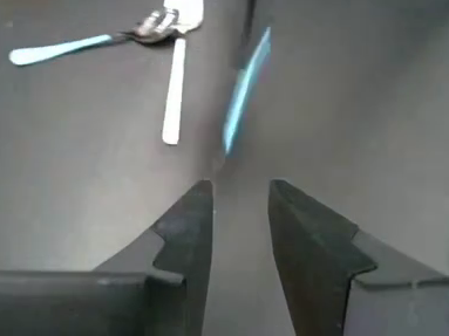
You're trying to reach the silver spoon at (175,73). Move left or right? Answer: Left.
Report the horizontal and vertical correction that brings the gripper in line with the teal spoon at (66,47). Answer: Left 149 mm, then up 3 mm.
Moving forward 170 mm along where it's aimed, does the hand stay short of the silver spoon at (175,73)? Answer: Yep.
Give the along-axis distance from the fingertip plane to the teal spoon at (66,47). Answer: About 287 mm.
